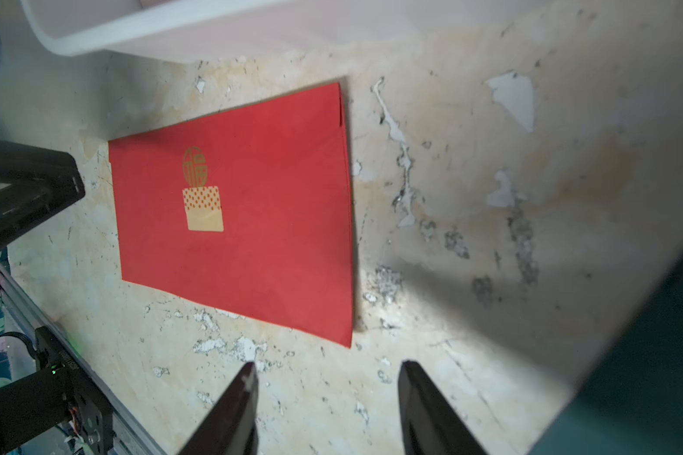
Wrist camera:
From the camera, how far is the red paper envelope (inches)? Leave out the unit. 6.7
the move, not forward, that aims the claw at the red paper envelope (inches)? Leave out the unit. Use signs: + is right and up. (-2.0, +0.7)
